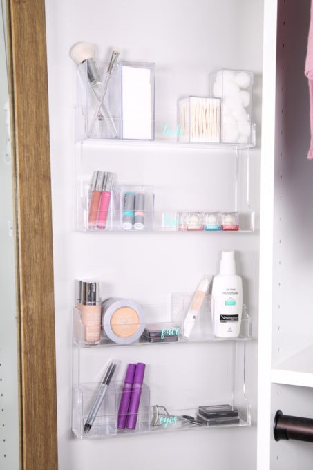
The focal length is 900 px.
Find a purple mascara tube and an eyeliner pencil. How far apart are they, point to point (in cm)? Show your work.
Purple mascara tube: at (126, 396), depth ~ 166.9 cm
Eyeliner pencil: at (99, 397), depth ~ 165.7 cm
Difference across the image ~ 4.8 cm
Depth difference = 166.9 - 165.7 = 1.2 cm
Straight-line distance = sqrt(difference across the image**2 + depth difference**2) = sqrt(4.8**2 + 1.2**2) = 4.9 cm
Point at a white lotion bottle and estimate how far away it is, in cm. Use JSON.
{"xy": [226, 298], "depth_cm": 170.8}
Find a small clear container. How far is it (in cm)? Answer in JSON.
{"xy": [234, 104], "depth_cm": 169.7}
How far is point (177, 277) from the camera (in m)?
1.753
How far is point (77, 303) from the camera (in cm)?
165.8
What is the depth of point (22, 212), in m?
1.521
